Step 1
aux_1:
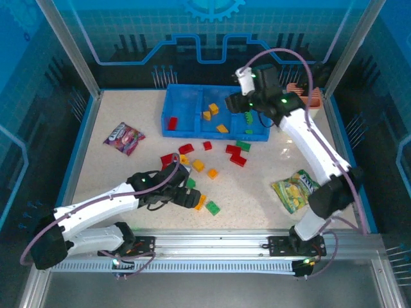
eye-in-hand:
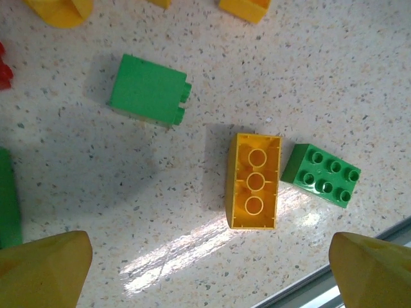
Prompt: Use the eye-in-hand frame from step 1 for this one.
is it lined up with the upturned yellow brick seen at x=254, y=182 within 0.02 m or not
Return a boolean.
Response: False

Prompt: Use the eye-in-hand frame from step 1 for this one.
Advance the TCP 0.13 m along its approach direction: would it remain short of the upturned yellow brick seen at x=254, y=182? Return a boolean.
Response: False

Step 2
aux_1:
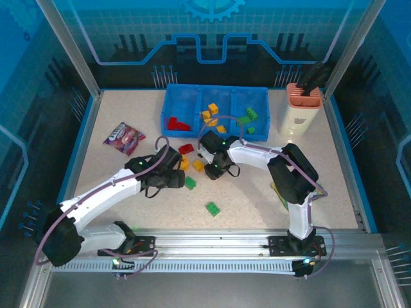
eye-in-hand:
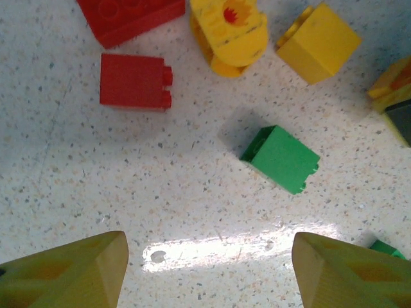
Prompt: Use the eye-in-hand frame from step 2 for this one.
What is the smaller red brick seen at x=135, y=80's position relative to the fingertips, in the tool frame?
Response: Left 0.047 m; up 0.043 m; forward 0.091 m.

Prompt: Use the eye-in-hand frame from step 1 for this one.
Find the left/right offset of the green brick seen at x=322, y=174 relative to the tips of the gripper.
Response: Right 0.081 m.

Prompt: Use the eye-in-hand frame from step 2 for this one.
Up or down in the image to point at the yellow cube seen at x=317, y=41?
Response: Up.

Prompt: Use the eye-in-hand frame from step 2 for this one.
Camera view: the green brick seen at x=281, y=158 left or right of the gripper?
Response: Right.

